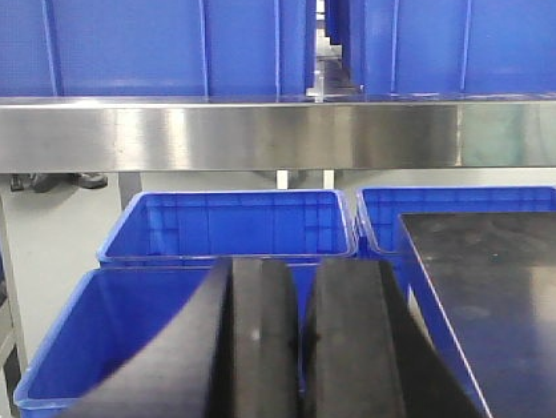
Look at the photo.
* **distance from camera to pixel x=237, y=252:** 137.4 cm.
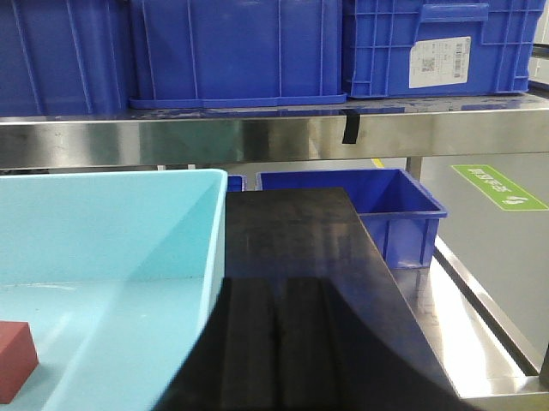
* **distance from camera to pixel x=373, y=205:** 131.4 cm.
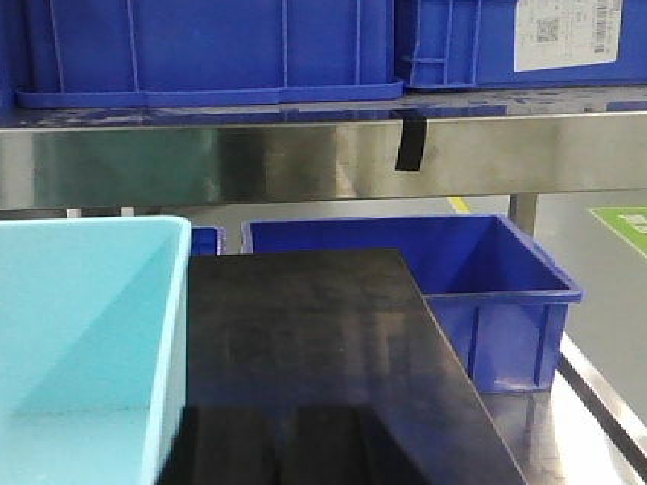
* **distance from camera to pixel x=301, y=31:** 68.7 cm.
